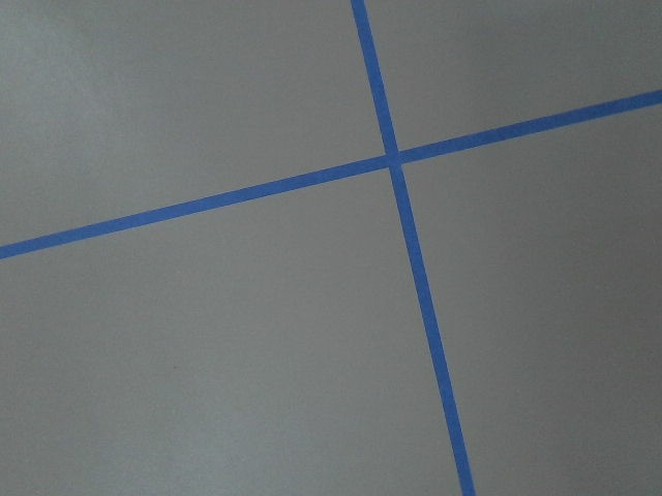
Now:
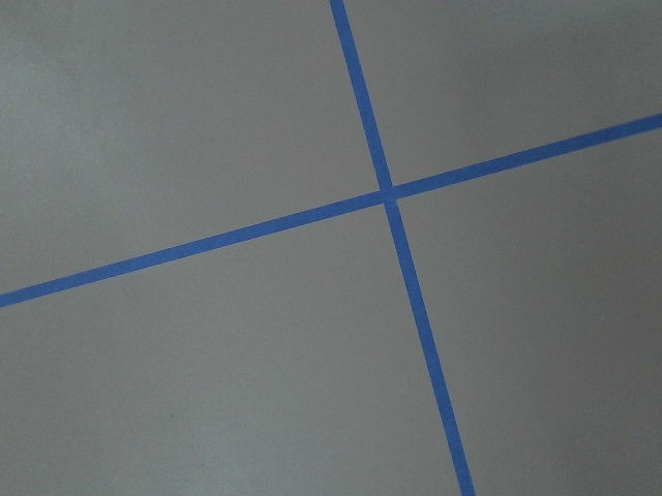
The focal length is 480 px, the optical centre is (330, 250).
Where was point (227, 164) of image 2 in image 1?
[235, 124]
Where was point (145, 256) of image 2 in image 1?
[151, 212]
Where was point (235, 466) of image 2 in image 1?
[232, 422]
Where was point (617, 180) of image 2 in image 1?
[619, 152]
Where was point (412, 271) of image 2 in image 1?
[414, 235]
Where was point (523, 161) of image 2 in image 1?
[528, 131]
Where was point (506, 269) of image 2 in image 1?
[506, 237]
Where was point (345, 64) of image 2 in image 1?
[356, 29]
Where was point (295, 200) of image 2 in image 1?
[301, 162]
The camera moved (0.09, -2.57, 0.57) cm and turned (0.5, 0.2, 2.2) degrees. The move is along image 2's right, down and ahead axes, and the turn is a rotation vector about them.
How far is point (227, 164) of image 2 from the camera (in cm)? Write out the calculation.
Match in image 1: (235, 124)
Lens distortion: small
Without the rotation = (235, 124) rotated by (-0.5, -0.2, -2.2) degrees = (229, 132)
Parallax in y = 132 - 164 = -32 px
Pixels from centre = 132 - 250 = -118 px
Depth = (focal length * move down - pixels from centre * move ahead) / parallax = (480 * (-2.57) - (-118) * 0.57) / (-32) = (-1233.6 - (-67.26)) / (-32) = -1166.34 / (-32) = 36.4 cm
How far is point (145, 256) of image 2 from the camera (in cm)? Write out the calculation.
Match in image 1: (151, 212)
Lens distortion: small
Without the rotation = (151, 212) rotated by (-0.5, -0.2, -2.2) degrees = (148, 223)
Parallax in y = 223 - 256 = -33 px
Pixels from centre = 223 - 250 = -27 px
Depth = (focal length * move down - pixels from centre * move ahead) / parallax = (480 * (-2.57) - (-27) * 0.57) / (-33) = (-1233.6 - (-15.39)) / (-33) = -1218.21 / (-33) = 36.9 cm
